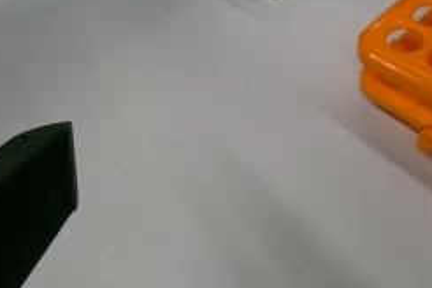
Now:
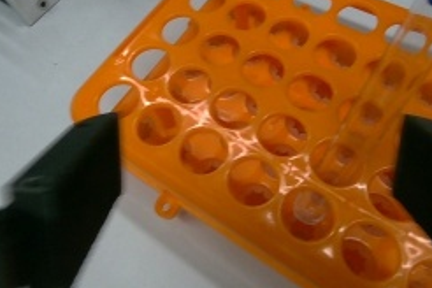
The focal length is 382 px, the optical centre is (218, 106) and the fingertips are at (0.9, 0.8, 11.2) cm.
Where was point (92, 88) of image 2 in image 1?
[379, 29]
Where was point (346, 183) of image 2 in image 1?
out of view
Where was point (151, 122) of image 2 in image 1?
out of view
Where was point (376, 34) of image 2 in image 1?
out of view
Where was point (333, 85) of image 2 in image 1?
out of view
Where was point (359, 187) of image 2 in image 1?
out of view
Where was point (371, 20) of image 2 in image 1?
out of view
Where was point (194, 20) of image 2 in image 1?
out of view
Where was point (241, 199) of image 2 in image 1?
out of view
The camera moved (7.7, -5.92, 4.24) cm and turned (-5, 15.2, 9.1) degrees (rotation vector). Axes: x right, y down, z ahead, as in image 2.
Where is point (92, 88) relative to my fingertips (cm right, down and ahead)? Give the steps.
Match in image 1: (379, 29)
Lens distortion: small
With the camera's turn undone = (379, 29) rotated by (5, -15.2, -9.1) degrees = (256, -16)
Parallax in x = 256 - 92 = 164 px
Pixels from centre = 256 - 218 = 38 px
Depth = (focal length * move right - pixels from centre * move ahead) / parallax = (382 * 7.7 - 38 * 4.24) / 164 = (2941.4 - 161.12) / 164 = 2780.28 / 164 = 17.0 cm
Right of the camera = (x - centre x) * depth / focal length = (92 - 218) * 17.0 / 382 = -5.6 cm
Down from the camera = (y - centre y) * depth / focal length = (88 - 106) * 17.0 / 382 = -0.8 cm
From the fingertips = (right, down, depth) - fingertips = (-5.6, -0.8, 17.0) - (0.9, 0.8, 11.2) = (-6.5, -1.6, 5.8) cm
Between the fingers? no
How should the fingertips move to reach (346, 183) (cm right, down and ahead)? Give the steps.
Match in image 1: out of view, so can't triangulate
Depth ~ 13.6 cm
Right of the camera = (x - centre x) * depth / focal length = (346 - 218) * 13.6 / 382 = 4.6 cm
Down from the camera = (y - centre y) * depth / focal length = (183 - 106) * 13.6 / 382 = 2.7 cm
From the fingertips = (right, down, depth) - fingertips = (4.6, 2.7, 13.6) - (0.9, 0.8, 11.2) = (3.7, 1.9, 2.4) cm
Between the fingers? no
